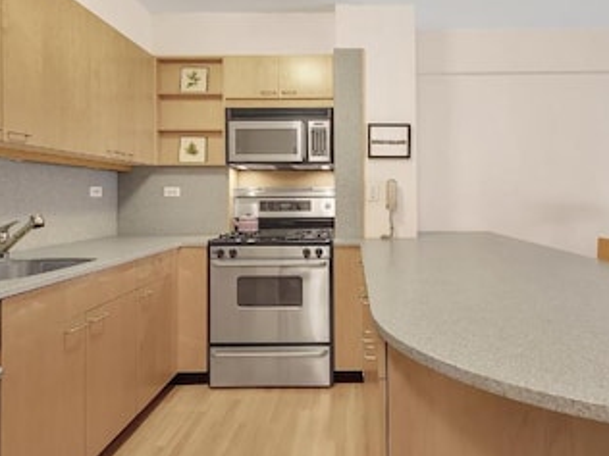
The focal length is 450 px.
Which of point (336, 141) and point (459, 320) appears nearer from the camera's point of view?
point (459, 320)

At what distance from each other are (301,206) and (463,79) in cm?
171

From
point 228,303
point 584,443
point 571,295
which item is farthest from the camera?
point 228,303

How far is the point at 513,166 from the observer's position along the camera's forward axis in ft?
11.6

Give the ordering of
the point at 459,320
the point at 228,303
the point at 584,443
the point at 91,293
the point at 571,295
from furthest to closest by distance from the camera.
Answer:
the point at 228,303 → the point at 91,293 → the point at 571,295 → the point at 459,320 → the point at 584,443

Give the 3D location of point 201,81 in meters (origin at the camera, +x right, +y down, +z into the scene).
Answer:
(-0.74, -1.11, 3.40)

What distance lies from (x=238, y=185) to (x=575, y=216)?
276 cm

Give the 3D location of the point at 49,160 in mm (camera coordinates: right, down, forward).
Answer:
(-1414, -396, 2679)

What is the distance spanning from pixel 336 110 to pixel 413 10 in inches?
35.4

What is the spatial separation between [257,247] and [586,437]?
2.36 meters

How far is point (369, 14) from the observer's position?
307 cm

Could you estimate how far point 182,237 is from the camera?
134 inches

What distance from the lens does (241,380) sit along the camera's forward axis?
3018 mm

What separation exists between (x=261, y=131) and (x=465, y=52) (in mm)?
1818

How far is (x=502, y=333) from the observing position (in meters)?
0.83

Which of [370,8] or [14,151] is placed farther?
[370,8]

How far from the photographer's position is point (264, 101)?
10.8ft

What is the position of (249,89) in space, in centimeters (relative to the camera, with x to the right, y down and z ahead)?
(-37, -103, 328)

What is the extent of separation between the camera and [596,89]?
339 centimetres

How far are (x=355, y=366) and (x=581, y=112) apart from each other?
8.95 feet

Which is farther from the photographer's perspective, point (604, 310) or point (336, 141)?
point (336, 141)

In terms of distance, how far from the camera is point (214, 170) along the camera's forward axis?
3.56 metres

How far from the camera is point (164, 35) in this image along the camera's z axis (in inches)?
134
